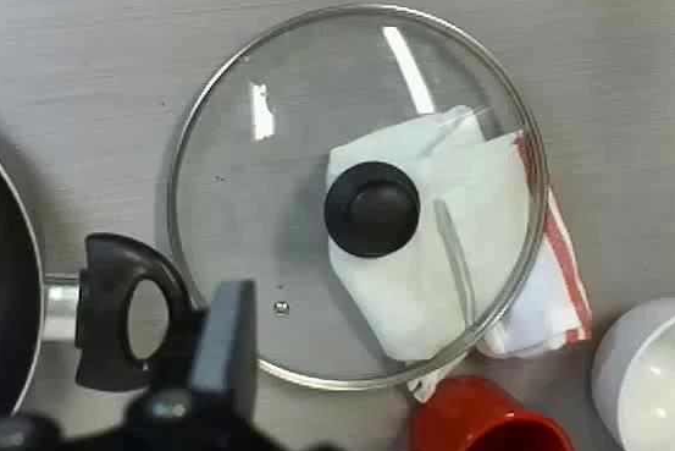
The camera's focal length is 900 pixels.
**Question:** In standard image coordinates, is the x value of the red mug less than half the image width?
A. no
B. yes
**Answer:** A

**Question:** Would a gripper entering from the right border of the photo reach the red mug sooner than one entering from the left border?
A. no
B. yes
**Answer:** B

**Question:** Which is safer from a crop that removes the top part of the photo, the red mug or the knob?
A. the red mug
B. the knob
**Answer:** A

